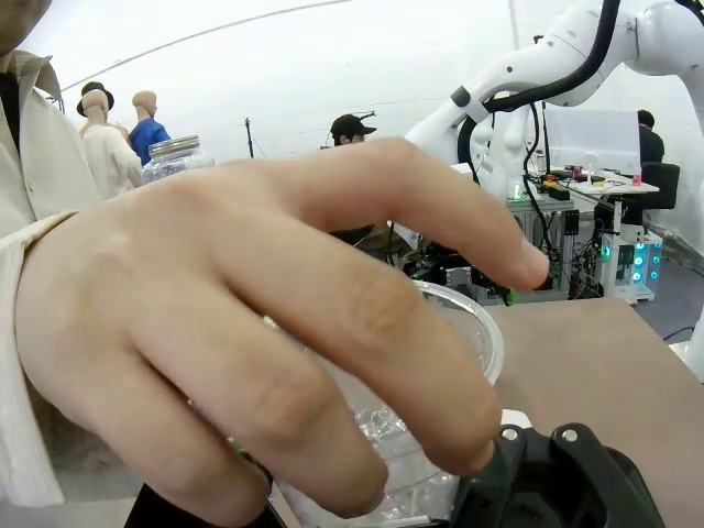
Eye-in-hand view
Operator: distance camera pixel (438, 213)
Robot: 0.10 metres
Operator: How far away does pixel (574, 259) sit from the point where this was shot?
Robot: 2.32 metres
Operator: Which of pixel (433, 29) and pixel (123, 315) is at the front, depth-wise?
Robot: Pixel (123, 315)
